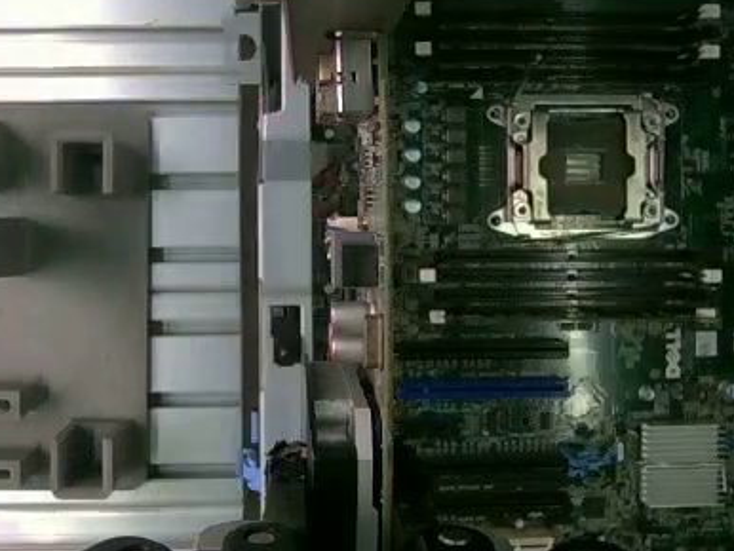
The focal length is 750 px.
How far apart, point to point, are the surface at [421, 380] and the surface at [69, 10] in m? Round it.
0.28

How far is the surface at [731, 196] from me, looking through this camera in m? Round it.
0.41

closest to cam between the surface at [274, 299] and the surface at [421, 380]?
surface at [274, 299]

